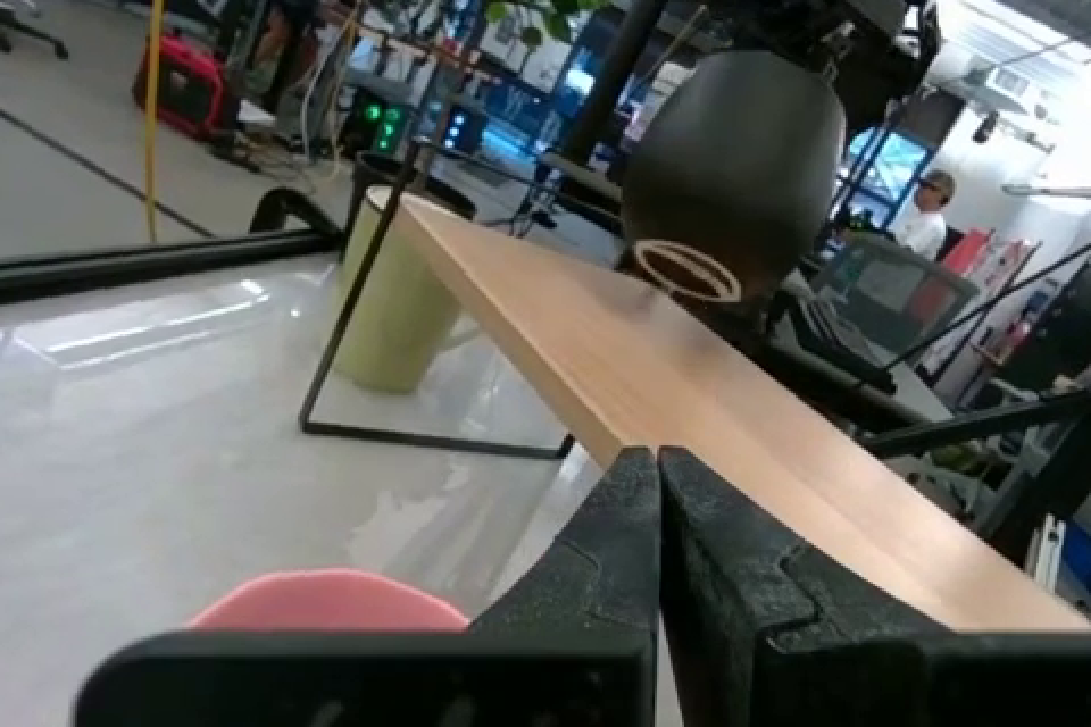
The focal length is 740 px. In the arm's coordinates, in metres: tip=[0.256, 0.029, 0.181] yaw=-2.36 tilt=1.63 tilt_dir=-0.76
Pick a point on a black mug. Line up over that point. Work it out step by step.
Black mug: at (735, 162)
Where the gripper would land: below the image
Error right in the image ≈ 0.045 m
Error up in the image ≈ 0.315 m
Image right, in the arm's axes = (cos(yaw), sin(yaw)) = (cos(-2.36), sin(-2.36)) = (-0.710, -0.704)
Image up, in the arm's axes = (-sin(yaw), cos(yaw)) = (0.704, -0.710)
Move = error right * image right + error up * image up = 0.045 * (-0.710, -0.704) + 0.315 * (0.704, -0.710) = (0.190, -0.255) m
New position = tip + move = (0.256, 0.029) + (0.190, -0.255) = (0.446, -0.226) m
Length of the move = sqrt(0.190^2 + (-0.255)^2) = 0.318 m
Already lined up (within 0.02 m)? 0.318 >= 0.02, so no
